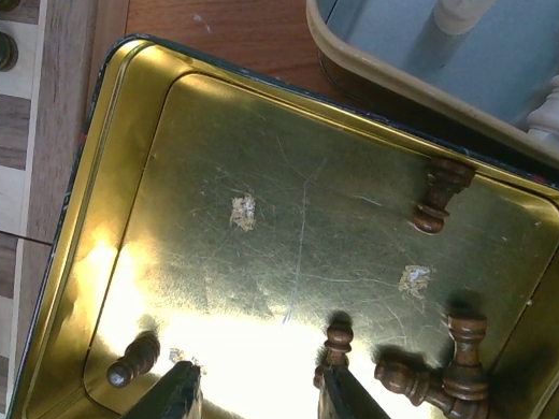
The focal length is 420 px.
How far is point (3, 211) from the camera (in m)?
0.183
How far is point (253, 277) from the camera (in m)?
0.186
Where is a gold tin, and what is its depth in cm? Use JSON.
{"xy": [239, 210], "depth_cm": 18.3}
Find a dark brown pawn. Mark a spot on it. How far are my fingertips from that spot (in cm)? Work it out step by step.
Where the fingertips would meet: pixel (265, 380), depth ≈ 9.6 cm
Dark brown pawn: pixel (141, 357), depth ≈ 19.1 cm
Forward = object depth - fingertip depth = 19.1 - 9.6 = 9.5 cm
Right of the fingertips ≈ -5.5 cm
Down from the fingertips ≈ 2.2 cm
Total distance = √(forward² + right² + down²) = √(9.5² + (-5.5)² + 2.2²) = 11.2 cm
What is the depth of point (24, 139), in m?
0.177
